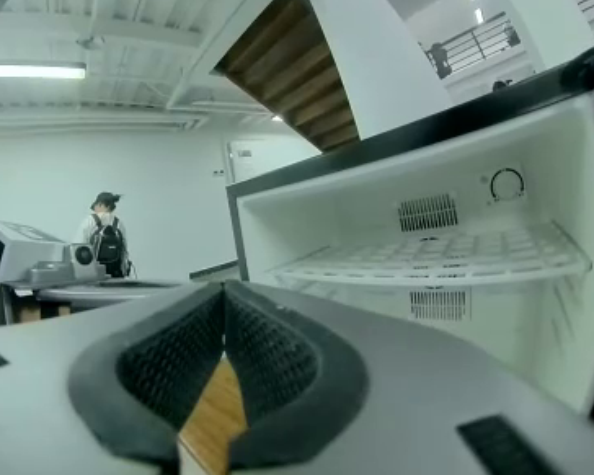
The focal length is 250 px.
| line length the spot at pixel (309, 244) to the spot at pixel (124, 113) (meters) | 3.0 |
| the spot at pixel (252, 160)-the spot at pixel (309, 244) closer to camera | spot at pixel (309, 244) |
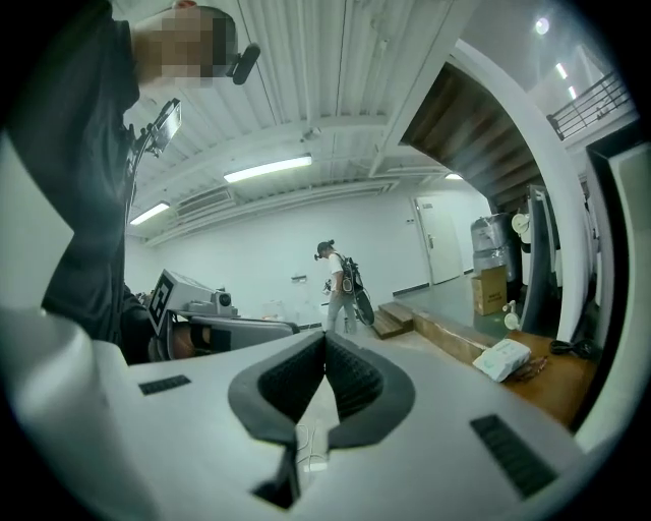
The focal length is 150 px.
| line length the spot at pixel (408, 332) to the spot at pixel (385, 160) (meters) | 2.7 |
| the spot at pixel (400, 241)-the spot at pixel (385, 160) closer to camera | spot at pixel (385, 160) |
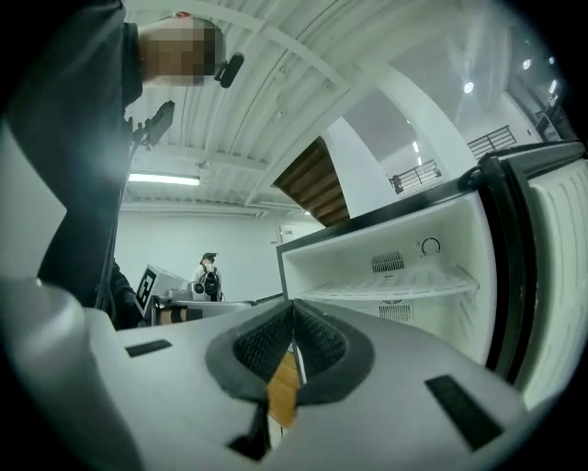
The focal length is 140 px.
| line length the spot at pixel (275, 232) to the spot at pixel (205, 171) (meters) | 2.4 |
| the spot at pixel (205, 171)-the spot at pixel (241, 199) closer to camera | spot at pixel (205, 171) |
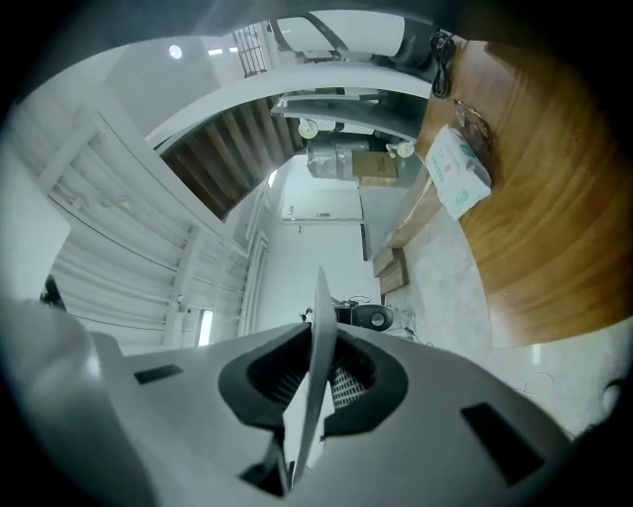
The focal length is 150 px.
| line length the spot at pixel (308, 257) to the spot at pixel (267, 200) (meters) | 1.8 |
| the spot at pixel (361, 226)-the spot at pixel (413, 223) closer to camera | spot at pixel (413, 223) |
